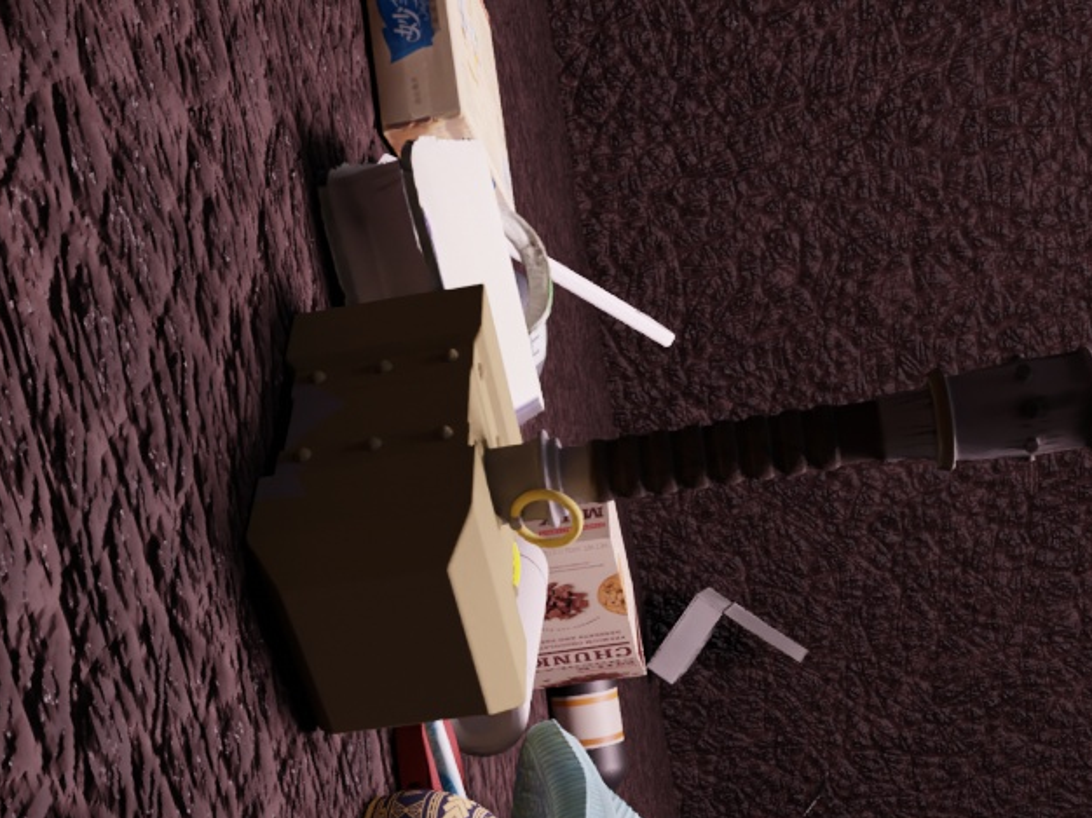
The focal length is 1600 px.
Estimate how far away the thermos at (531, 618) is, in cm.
96.8
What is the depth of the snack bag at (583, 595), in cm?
118.8
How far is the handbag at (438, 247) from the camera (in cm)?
84.4
